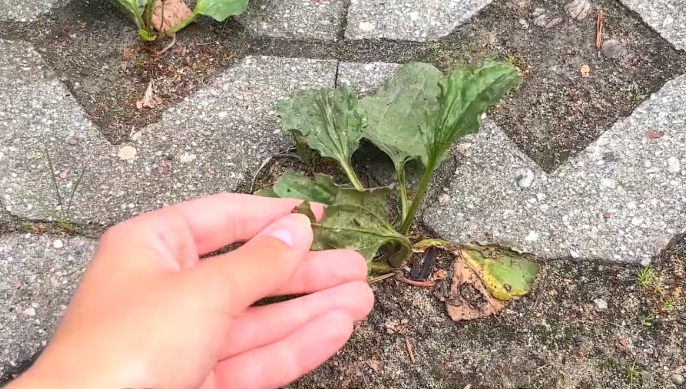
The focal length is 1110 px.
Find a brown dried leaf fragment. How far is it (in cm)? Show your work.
Pixel: (469, 294)
Edge pixels: (454, 252), (480, 317)
Size in the image = sqrt((480 - 454)**2 + (317 - 252)**2) = 70 px
Real size ~ 3.3 cm
Distance = focal length * real size / size in the image = 1110 * 3.3 / 70 = 52.3 cm
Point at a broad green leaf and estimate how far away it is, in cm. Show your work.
Pixel: (330, 193)
Edge pixels: (275, 183), (386, 202)
Size in the image = sqrt((386 - 275)**2 + (202 - 183)**2) = 113 px
Real size ~ 5.1 cm
Distance = focal length * real size / size in the image = 1110 * 5.1 / 113 = 50.1 cm
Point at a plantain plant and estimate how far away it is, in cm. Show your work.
Pixel: (394, 132)
Edge pixels: (310, 214), (491, 60)
Size in the image = sqrt((491 - 310)**2 + (214 - 60)**2) = 238 px
Real size ~ 11.1 cm
Distance = focal length * real size / size in the image = 1110 * 11.1 / 238 = 51.8 cm
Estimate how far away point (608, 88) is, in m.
0.573
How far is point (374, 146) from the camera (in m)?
0.542
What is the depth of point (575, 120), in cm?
56.4
